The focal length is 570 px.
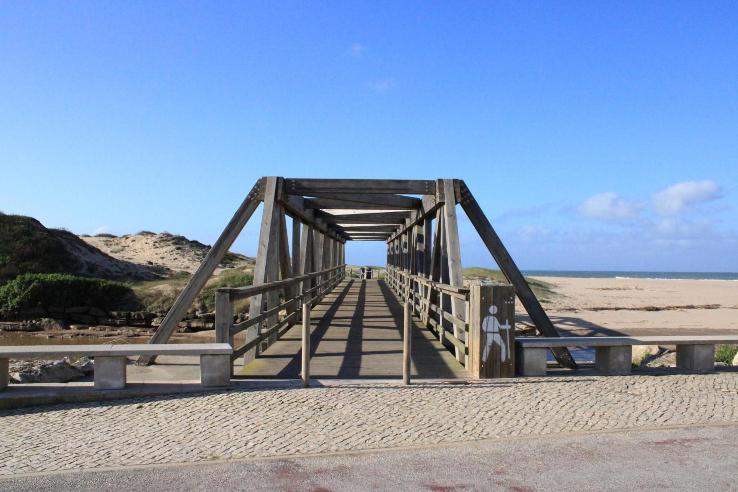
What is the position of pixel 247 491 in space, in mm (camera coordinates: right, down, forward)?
(-720, 1457, 3367)

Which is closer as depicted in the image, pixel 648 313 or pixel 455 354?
pixel 455 354

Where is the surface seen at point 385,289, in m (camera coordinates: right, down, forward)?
(0.67, 1.83, 23.69)

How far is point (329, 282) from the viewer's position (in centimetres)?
2033

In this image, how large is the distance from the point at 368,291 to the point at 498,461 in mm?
18933

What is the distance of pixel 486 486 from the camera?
3436mm

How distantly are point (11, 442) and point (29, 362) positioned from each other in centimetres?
447

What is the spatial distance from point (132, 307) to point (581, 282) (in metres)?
43.6

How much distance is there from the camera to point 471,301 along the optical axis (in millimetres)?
6535

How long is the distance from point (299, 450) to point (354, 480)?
65cm

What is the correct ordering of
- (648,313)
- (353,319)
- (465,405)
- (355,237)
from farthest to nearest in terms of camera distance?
(355,237) → (648,313) → (353,319) → (465,405)

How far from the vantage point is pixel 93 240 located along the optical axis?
47906 millimetres

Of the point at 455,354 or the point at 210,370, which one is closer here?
the point at 210,370

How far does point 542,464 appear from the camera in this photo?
3.79 m

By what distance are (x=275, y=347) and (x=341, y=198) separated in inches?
120

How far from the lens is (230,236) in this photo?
8.20m

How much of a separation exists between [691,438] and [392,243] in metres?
23.9

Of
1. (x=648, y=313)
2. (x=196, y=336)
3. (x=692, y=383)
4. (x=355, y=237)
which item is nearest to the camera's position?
(x=692, y=383)

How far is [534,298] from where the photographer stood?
814 centimetres

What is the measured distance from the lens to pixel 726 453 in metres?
4.01

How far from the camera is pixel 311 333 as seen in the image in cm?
987

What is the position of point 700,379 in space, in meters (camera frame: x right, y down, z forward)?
(3.79, 1.52, 6.48)

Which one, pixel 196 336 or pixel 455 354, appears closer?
pixel 455 354
